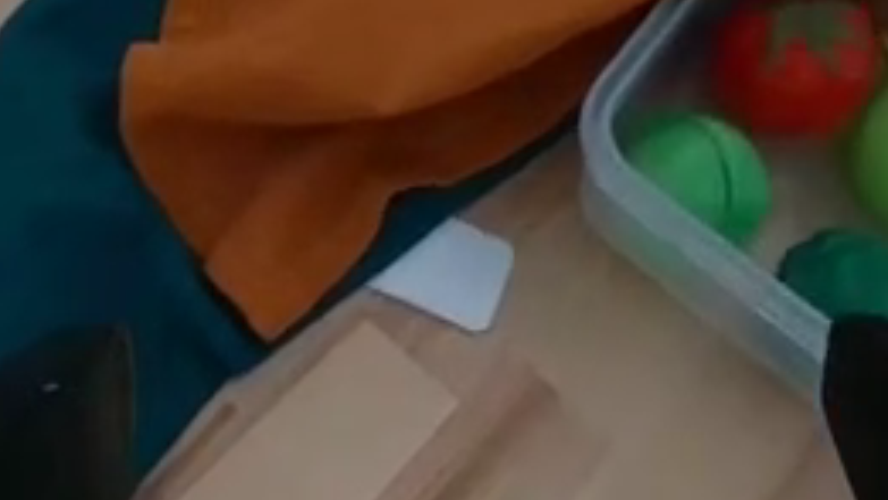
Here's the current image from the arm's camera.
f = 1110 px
Of the small white card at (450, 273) and the red tomato at (797, 69), the narrower object in reality is the small white card.
Horizontal move in the image needed to bring the red tomato at (797, 69) to the orange cloth at (389, 35): left.
Vertical direction of the small white card from the orange cloth at (389, 35) in the frame: down
